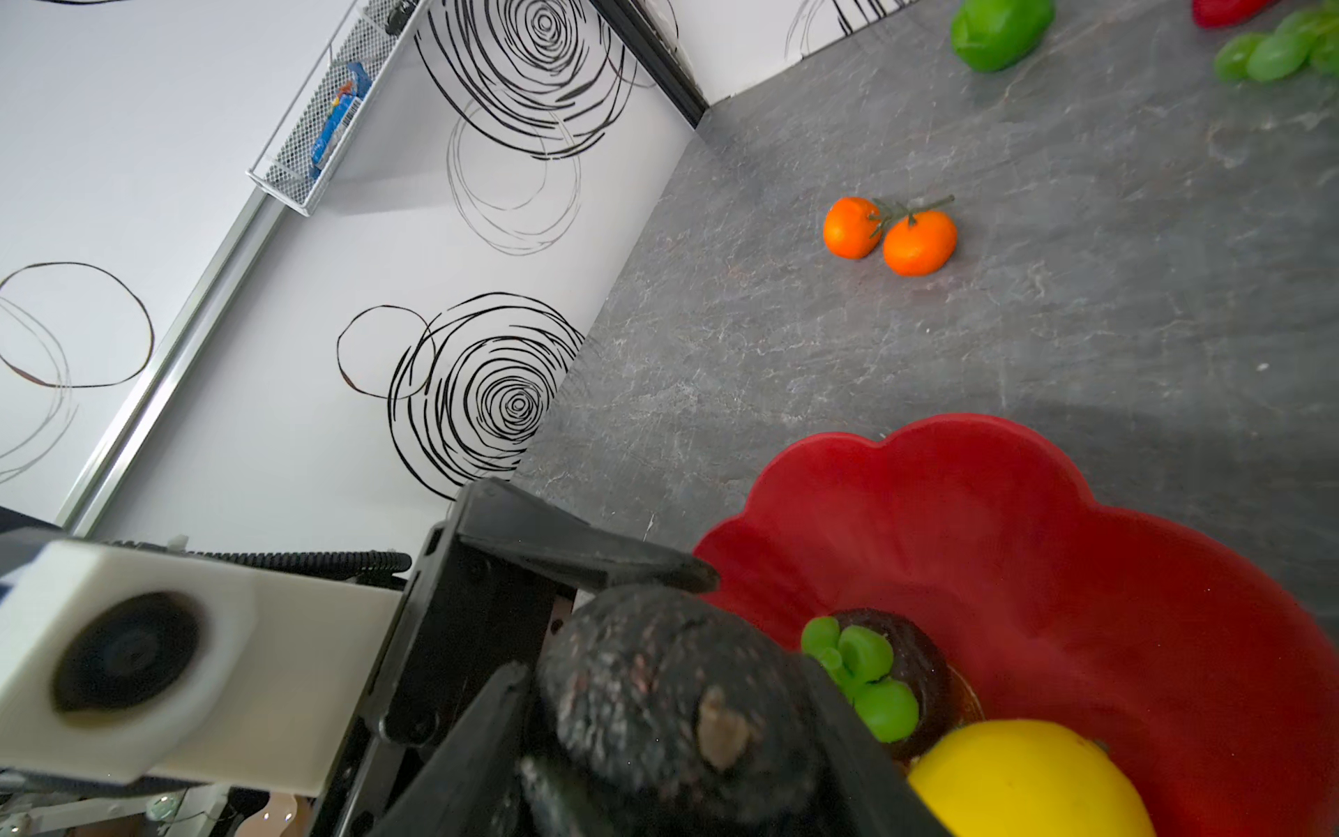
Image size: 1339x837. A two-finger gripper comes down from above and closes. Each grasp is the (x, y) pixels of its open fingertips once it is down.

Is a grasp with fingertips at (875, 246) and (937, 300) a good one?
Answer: No

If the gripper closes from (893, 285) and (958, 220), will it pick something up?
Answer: Yes

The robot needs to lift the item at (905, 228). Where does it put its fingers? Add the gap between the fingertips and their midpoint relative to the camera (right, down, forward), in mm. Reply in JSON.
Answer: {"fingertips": [[879, 282], [974, 222]], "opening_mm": 63, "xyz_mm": [185, -103, 320]}

